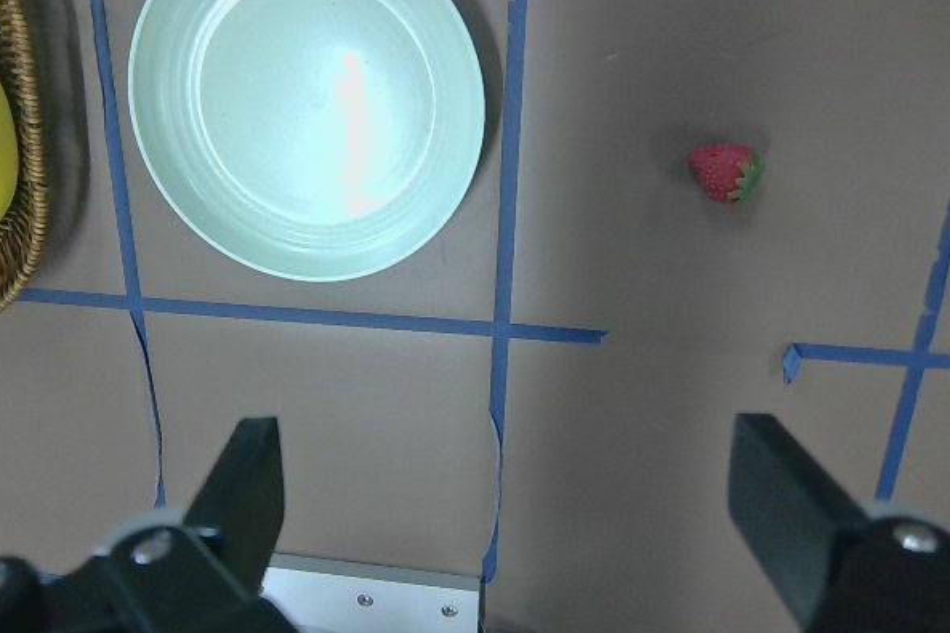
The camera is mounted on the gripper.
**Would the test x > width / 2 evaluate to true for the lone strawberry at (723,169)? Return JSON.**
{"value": "yes"}

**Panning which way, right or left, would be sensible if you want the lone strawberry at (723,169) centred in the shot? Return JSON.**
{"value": "right"}

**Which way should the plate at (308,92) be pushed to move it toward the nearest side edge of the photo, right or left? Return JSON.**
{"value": "left"}

